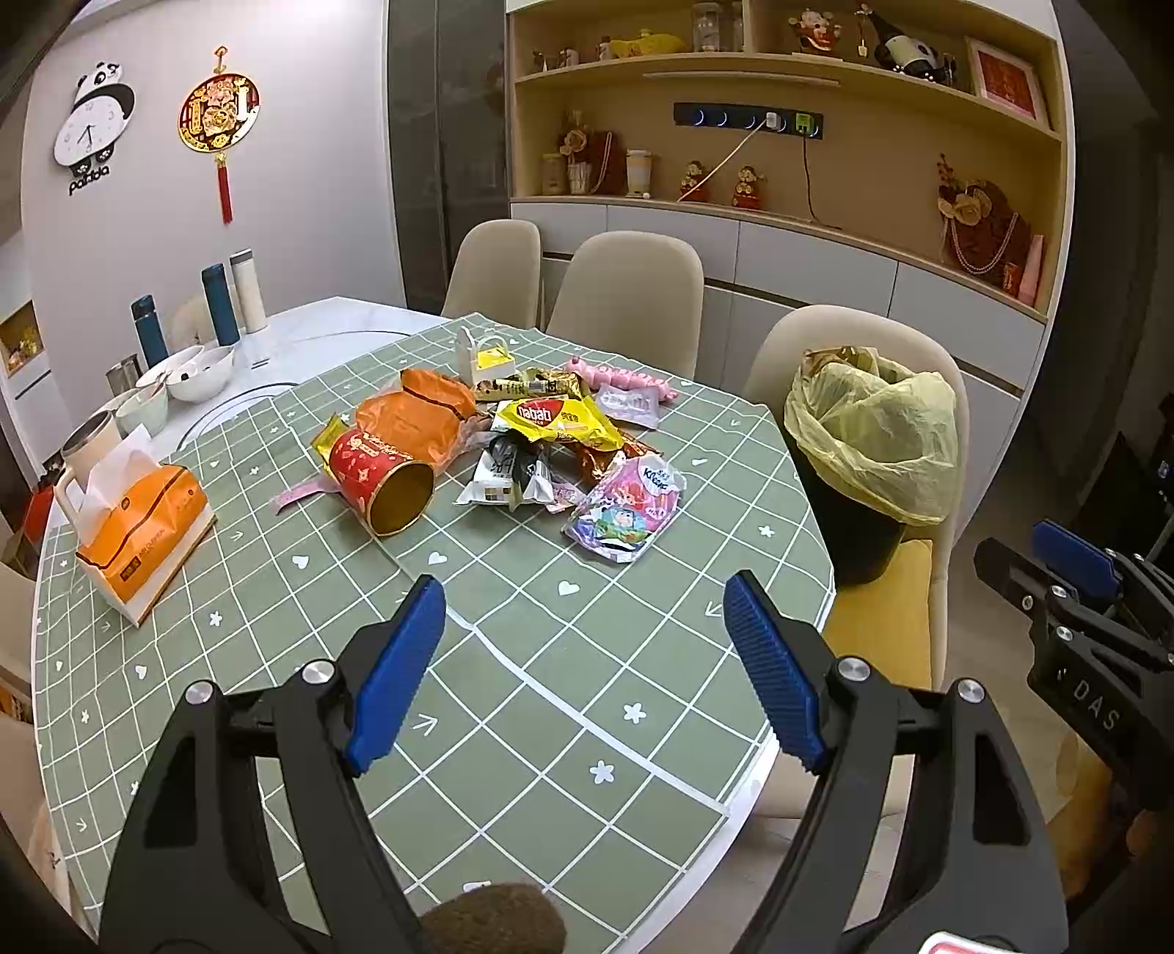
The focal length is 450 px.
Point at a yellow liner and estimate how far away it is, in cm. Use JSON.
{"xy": [869, 439], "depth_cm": 40.7}
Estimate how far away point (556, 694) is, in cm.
25.2
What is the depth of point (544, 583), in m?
0.324
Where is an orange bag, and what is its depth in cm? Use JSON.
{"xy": [414, 418], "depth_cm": 44.9}
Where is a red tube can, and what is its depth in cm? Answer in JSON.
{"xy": [378, 478], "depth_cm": 32.1}
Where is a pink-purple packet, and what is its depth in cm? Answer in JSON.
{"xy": [628, 505], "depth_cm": 37.6}
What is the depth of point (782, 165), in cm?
102.9
